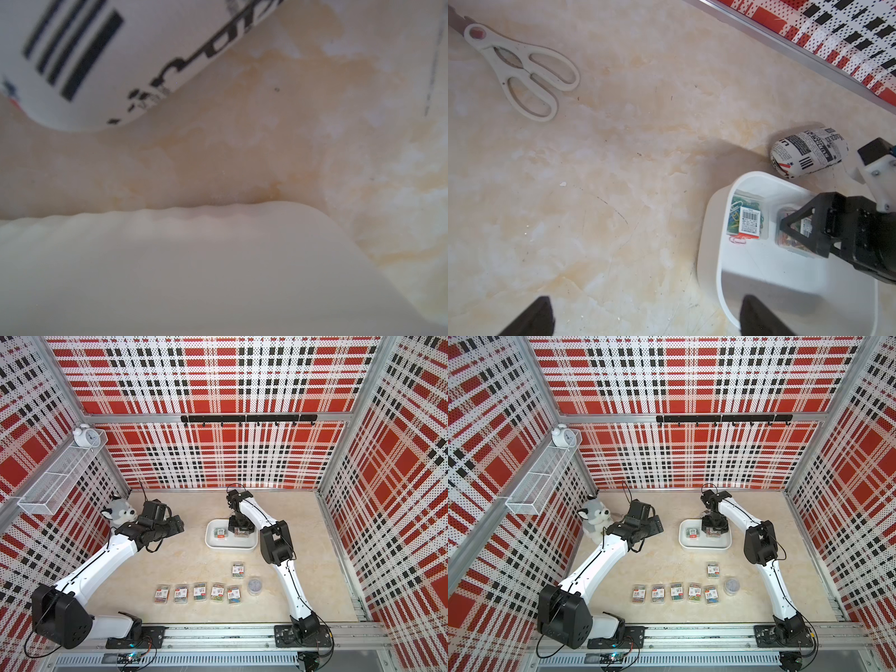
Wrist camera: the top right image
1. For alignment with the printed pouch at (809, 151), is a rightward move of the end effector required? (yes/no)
yes
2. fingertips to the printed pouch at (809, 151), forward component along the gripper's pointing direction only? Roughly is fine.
Roughly 10 inches.
